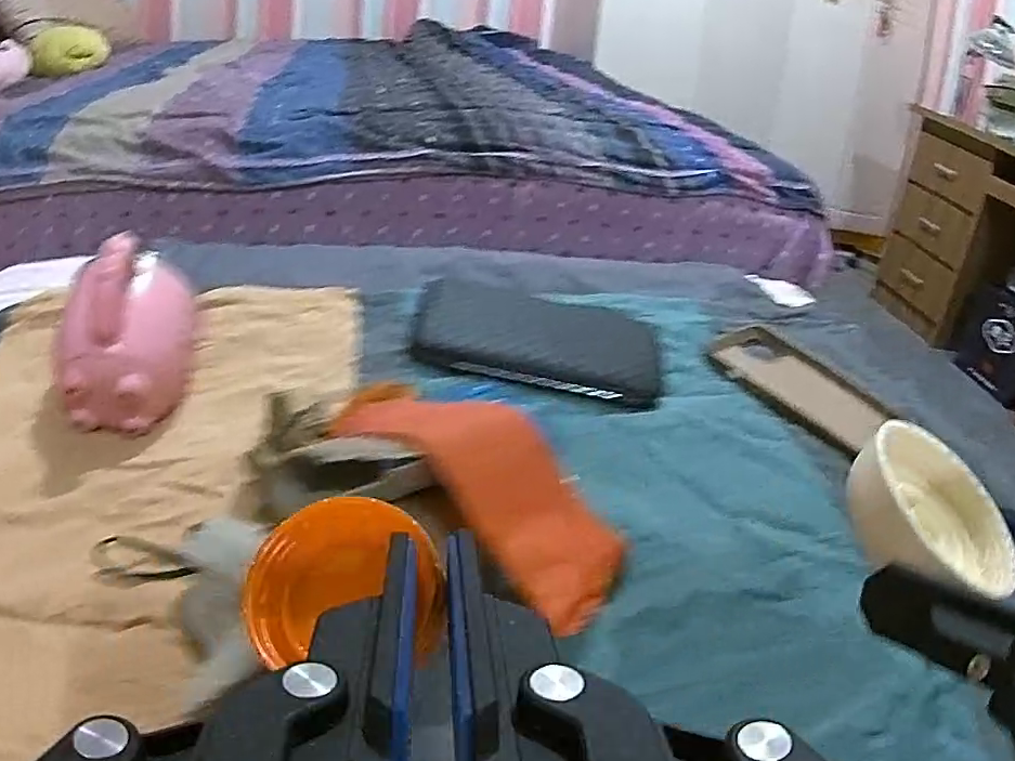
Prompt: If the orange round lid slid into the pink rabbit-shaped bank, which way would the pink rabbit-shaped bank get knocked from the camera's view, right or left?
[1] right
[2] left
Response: [2] left

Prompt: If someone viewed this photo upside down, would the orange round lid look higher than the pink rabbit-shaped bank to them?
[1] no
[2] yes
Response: [2] yes

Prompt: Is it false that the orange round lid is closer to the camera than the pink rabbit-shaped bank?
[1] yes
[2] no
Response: [2] no

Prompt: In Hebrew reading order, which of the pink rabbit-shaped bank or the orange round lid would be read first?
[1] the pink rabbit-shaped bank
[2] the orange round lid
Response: [2] the orange round lid

